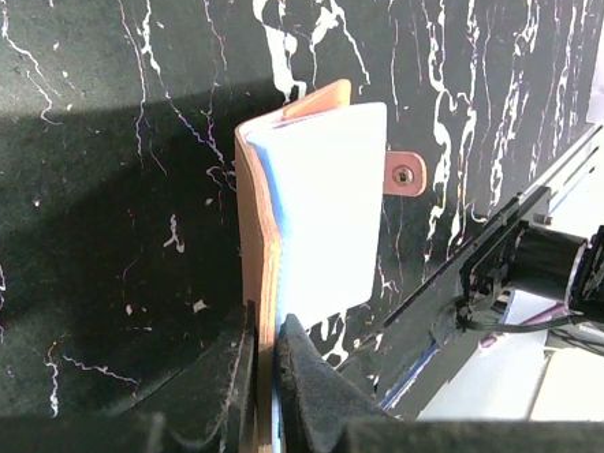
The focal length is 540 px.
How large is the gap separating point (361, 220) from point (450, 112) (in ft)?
0.54

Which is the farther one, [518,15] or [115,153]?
[518,15]

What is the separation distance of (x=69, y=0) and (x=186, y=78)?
0.153 feet

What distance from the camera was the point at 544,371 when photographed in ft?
2.80

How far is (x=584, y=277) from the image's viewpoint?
463 mm

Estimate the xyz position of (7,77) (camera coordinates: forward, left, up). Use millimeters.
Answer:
(138, 78, 40)

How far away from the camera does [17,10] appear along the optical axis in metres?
0.14

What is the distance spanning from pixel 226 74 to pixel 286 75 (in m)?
0.04

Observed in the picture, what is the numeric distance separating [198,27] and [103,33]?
1.46 inches

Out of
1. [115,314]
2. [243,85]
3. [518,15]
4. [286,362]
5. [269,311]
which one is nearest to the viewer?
[286,362]

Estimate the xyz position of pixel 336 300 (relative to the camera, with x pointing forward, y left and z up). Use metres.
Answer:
(0.236, -0.015, -0.033)

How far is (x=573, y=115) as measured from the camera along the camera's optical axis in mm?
605

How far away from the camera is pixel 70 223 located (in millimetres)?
162

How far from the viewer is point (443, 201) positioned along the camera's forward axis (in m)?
0.38

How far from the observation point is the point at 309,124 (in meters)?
0.19

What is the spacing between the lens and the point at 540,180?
56.3 cm

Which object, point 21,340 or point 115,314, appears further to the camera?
point 115,314

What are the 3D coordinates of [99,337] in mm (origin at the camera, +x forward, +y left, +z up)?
(179, 70, -38)

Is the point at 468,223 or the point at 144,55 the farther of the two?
the point at 468,223

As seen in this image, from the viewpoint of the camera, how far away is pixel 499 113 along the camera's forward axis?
0.43m

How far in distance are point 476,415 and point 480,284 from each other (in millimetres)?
210

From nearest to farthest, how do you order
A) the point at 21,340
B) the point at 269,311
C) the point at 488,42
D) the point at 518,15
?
the point at 269,311 < the point at 21,340 < the point at 488,42 < the point at 518,15

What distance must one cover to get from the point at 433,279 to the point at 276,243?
30.0 centimetres
